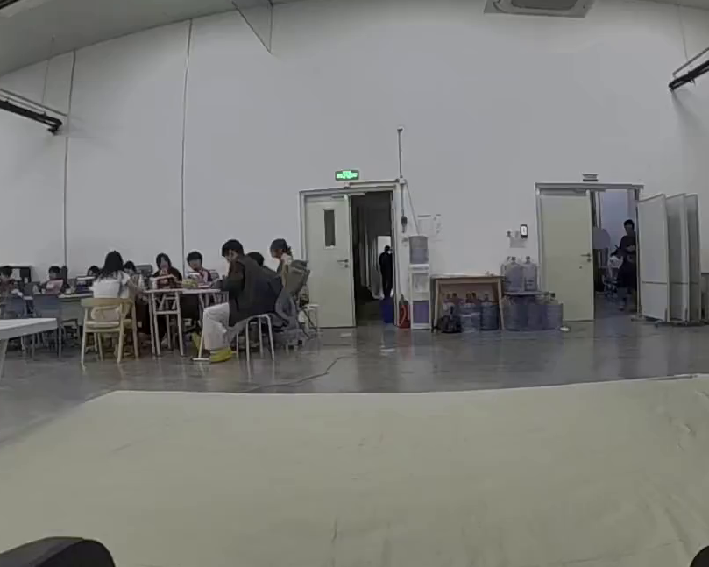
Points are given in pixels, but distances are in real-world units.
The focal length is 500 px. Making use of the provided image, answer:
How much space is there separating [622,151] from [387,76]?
12.541 feet

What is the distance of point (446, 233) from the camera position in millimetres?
7205

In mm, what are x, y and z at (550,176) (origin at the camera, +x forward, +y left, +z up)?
(6999, -2919, 1641)

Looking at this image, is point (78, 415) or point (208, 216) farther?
point (208, 216)

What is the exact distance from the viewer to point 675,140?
263.96 inches

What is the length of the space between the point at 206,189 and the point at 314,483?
7.39 meters

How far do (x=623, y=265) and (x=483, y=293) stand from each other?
273.9 cm

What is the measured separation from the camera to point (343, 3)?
7.22 m

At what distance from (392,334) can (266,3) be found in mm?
5465

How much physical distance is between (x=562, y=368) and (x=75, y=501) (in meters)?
4.14

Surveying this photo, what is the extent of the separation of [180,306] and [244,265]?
1.02m

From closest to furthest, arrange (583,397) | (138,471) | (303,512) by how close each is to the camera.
(303,512) < (138,471) < (583,397)

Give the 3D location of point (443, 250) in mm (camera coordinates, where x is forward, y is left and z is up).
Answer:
(7219, -1291, 495)

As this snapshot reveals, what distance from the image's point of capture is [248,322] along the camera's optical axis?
5100 mm

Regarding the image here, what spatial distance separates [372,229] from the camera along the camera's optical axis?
7676 millimetres

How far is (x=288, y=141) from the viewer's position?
740.5cm

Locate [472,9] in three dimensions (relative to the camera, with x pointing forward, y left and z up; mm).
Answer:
(6994, -1767, 4370)

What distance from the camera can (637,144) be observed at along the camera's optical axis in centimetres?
680.0

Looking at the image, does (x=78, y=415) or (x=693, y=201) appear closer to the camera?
(x=78, y=415)

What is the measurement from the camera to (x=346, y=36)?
23.763ft

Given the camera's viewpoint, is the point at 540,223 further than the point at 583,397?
Yes

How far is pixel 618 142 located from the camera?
6.84 metres

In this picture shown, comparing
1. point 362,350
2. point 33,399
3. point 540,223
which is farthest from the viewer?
point 540,223
